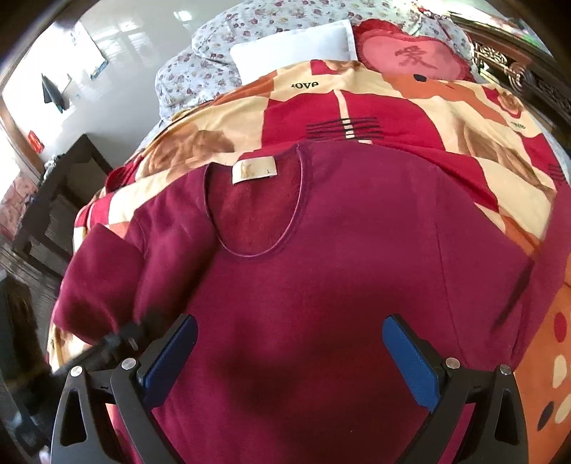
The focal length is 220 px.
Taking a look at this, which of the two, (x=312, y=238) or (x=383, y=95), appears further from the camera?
(x=383, y=95)

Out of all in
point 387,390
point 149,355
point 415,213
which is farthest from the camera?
point 415,213

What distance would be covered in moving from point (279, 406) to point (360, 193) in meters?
0.163

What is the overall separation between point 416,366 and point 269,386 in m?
0.103

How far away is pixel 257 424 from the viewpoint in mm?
120

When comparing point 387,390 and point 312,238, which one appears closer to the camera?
point 387,390

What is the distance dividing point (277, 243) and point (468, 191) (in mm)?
181

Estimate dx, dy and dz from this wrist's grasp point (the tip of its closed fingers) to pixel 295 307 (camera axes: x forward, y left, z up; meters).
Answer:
(0.024, -0.005, -0.002)

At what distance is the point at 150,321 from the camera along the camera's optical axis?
151 millimetres

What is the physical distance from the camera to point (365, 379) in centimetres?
12.0

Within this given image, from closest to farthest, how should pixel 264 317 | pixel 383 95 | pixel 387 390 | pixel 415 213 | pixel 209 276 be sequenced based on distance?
pixel 387 390 < pixel 415 213 < pixel 264 317 < pixel 209 276 < pixel 383 95

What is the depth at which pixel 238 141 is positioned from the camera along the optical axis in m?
0.311

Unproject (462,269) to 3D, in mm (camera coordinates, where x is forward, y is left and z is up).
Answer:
(108, -113, -10)

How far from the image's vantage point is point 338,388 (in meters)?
0.122

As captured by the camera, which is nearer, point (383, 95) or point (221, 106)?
point (383, 95)

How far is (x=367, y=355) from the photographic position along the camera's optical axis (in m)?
0.125

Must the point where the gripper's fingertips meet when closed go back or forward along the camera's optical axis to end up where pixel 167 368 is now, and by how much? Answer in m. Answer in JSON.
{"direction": "back", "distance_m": 0.057}

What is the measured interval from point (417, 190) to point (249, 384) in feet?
0.611

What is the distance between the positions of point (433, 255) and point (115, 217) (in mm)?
404

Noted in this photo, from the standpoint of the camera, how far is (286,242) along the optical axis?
170mm

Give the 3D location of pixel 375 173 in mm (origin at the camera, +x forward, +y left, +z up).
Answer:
(149, -66, 60)

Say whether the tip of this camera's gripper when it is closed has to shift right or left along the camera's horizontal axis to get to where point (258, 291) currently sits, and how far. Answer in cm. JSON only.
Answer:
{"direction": "left", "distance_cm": 2.3}

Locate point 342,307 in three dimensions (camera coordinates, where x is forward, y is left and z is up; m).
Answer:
(0.141, -0.037, -0.036)

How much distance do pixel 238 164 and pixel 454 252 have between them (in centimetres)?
18.6

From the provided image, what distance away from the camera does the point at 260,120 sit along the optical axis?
316mm

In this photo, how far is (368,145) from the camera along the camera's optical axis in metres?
0.155

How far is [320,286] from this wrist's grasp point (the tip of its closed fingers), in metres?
0.034
